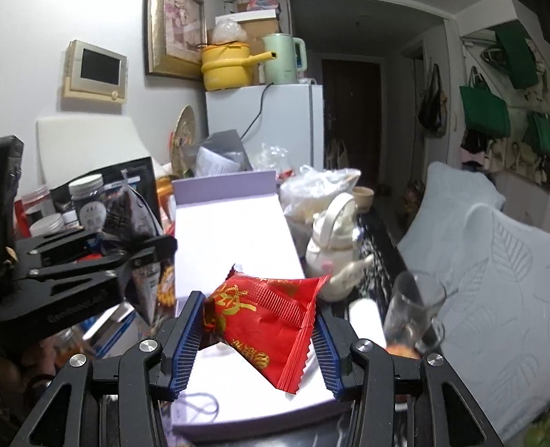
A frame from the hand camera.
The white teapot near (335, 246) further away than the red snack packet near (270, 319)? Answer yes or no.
Yes

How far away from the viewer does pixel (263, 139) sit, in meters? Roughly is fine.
About 1.03m

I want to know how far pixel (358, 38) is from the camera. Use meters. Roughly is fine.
About 2.24m

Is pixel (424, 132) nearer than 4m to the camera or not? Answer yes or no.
Yes

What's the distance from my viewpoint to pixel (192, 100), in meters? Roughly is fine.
About 1.01m

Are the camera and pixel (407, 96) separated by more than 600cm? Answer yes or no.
No

